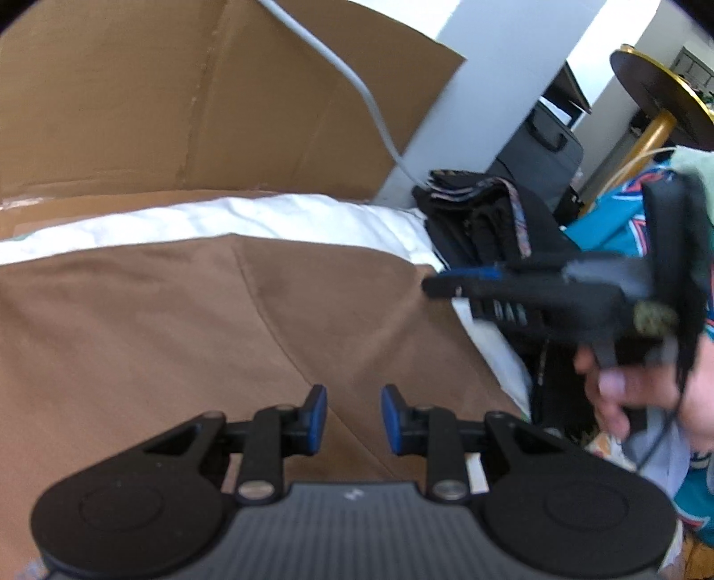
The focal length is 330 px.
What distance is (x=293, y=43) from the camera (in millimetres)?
196

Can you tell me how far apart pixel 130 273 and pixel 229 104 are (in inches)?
6.49

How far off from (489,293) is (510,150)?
64.1cm

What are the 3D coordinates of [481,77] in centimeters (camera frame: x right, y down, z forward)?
(14.8, -27.6, 29.0)

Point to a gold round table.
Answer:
[656, 89]

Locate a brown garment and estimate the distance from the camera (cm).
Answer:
(179, 339), 17.8 cm

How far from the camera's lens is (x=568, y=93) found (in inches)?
21.53

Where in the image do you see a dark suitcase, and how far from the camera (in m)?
(545,152), 0.647 m

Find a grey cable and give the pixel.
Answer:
(357, 80)

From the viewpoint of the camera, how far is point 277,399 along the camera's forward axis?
18.4 centimetres

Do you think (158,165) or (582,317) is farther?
(158,165)

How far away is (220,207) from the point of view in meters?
0.254

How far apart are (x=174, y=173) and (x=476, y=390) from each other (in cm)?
33.5

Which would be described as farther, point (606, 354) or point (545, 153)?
point (545, 153)

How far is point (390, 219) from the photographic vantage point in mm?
360

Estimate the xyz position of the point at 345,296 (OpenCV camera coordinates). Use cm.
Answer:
(-0.7, -1.4, 25.5)

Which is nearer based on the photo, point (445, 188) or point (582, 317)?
point (582, 317)

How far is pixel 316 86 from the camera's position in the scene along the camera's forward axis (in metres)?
0.242

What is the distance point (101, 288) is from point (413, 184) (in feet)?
1.202

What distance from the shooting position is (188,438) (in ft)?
0.269

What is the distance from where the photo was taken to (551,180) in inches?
27.98
